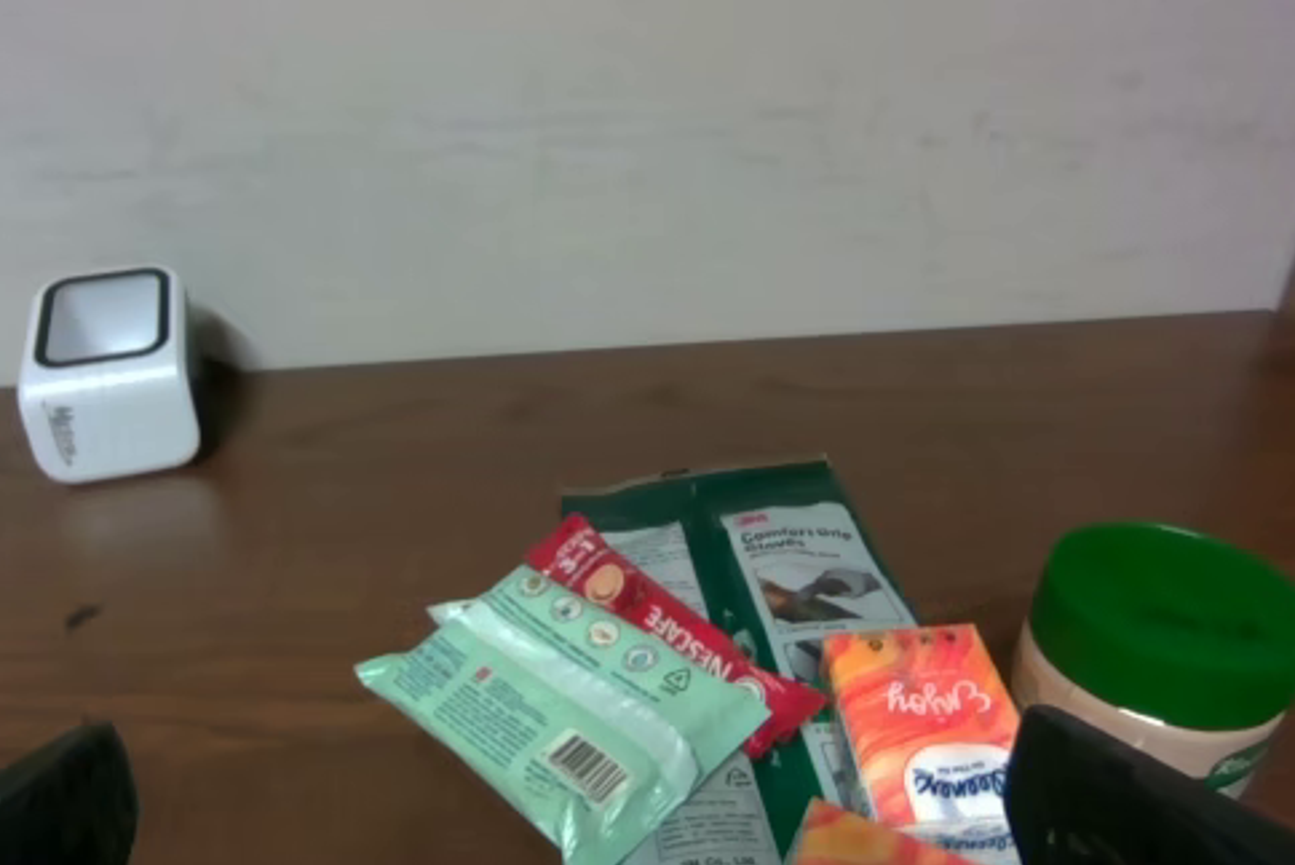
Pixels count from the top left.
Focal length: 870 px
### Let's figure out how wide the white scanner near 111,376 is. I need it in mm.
~91 mm

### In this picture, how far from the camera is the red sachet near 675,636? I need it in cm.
~33.1 cm

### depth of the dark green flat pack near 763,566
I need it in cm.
~37.2 cm

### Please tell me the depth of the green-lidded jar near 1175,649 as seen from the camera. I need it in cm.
~23.5 cm

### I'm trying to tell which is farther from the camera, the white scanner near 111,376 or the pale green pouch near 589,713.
The white scanner

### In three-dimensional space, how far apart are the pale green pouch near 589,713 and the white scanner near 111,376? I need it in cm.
~33.9 cm

